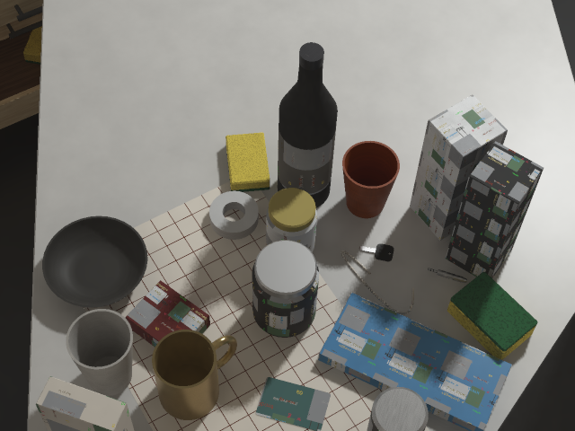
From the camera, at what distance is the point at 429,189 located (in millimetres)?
1489

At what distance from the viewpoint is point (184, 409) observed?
1364 mm

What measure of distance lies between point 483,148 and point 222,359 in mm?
426

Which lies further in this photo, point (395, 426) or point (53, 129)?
point (53, 129)

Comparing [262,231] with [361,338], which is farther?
[262,231]

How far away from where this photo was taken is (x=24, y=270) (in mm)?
2183

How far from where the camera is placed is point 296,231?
1.443 metres

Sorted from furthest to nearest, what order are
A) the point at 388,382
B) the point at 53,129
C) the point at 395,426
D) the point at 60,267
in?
the point at 53,129
the point at 60,267
the point at 388,382
the point at 395,426

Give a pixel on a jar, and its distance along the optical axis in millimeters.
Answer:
[291, 217], 1440 millimeters

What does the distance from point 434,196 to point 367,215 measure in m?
0.109

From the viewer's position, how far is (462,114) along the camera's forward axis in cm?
139.9

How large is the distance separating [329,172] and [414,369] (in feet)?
0.969

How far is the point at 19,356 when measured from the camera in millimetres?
2086

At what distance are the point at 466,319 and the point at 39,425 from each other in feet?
1.857

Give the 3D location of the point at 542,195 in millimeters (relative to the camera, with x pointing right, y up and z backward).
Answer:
(367, 29, -1584)

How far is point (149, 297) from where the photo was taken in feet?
4.758

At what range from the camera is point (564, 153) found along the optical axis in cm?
162.4

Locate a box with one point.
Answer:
(415, 362)

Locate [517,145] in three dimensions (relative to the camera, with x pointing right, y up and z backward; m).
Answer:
(0.342, 0.105, -1.630)
